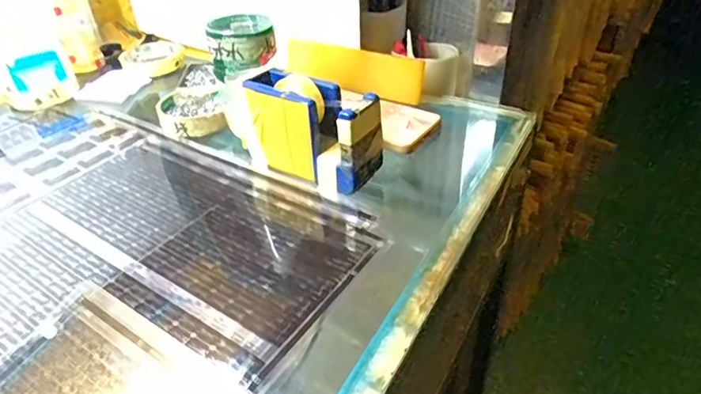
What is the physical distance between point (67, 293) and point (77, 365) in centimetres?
8.0

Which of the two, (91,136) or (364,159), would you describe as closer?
(364,159)

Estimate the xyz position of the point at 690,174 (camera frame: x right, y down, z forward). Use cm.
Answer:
(98.7, -6.6, 142.7)

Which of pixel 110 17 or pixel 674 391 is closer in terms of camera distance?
pixel 110 17

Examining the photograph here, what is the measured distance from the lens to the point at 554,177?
1028 mm

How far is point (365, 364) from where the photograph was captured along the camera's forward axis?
297 mm

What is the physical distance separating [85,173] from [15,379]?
24.0cm

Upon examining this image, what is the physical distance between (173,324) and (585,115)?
1.11 m

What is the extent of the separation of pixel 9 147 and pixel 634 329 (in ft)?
4.34

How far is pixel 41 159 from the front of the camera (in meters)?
0.50

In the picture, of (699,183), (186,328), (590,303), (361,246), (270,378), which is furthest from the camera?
(699,183)

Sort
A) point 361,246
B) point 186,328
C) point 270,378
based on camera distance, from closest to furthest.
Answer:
point 270,378 → point 186,328 → point 361,246

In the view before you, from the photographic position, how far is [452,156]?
73.4 centimetres

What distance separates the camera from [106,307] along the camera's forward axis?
304 mm

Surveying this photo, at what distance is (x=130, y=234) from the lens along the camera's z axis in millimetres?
396

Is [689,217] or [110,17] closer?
[110,17]

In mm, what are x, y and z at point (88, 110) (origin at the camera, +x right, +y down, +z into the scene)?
(-321, -106, 602)

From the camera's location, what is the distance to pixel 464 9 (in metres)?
0.60

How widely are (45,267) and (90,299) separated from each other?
8.9 cm

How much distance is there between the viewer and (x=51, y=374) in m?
0.28

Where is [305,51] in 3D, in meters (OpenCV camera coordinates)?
(-0.057, -0.186, 0.631)

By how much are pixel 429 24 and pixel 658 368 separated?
1.00m

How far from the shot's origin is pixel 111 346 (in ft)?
0.94
